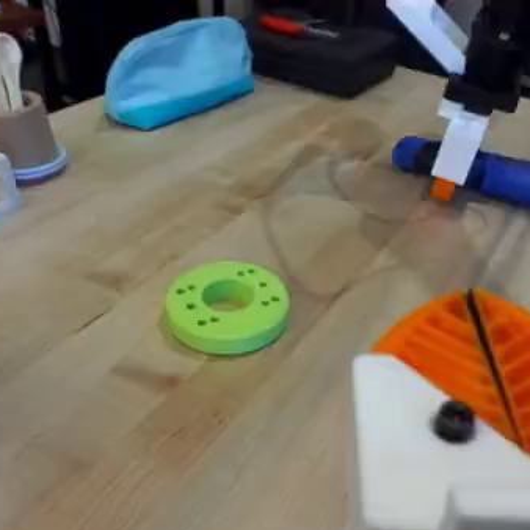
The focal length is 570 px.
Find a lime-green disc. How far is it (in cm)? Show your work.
Location: (226, 297)
Endpoints: (165, 308), (287, 308)
Size in pixels = 287 - 165 = 122 px
Real size ≈ 8.5 cm
Depth = focal length · real size / size in pixels = 570 · 8.5 / 122 = 39.7 cm
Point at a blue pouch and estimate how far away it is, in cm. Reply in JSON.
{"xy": [181, 71], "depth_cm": 69.0}
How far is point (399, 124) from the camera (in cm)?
75.5
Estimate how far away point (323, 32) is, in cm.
84.3
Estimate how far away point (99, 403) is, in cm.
35.2
